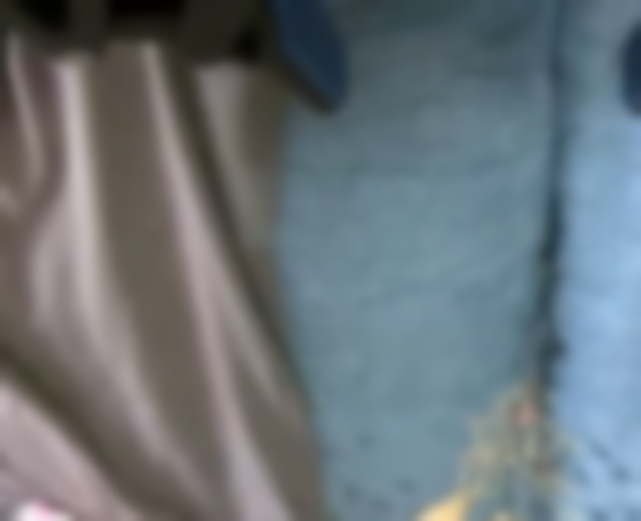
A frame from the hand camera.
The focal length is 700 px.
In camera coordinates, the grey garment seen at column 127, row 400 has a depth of 34.9 centimetres.
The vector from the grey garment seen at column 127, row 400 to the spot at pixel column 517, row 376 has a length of 20.1 centimetres.
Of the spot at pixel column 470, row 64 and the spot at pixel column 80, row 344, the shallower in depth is the spot at pixel column 470, row 64.
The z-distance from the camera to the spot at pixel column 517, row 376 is 33.9 centimetres.
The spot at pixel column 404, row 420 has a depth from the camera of 33.2 centimetres.
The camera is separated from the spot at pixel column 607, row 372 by 29.9 centimetres.
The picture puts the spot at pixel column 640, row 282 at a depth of 26.7 centimetres.
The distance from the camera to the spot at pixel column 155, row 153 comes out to 26.9 centimetres.
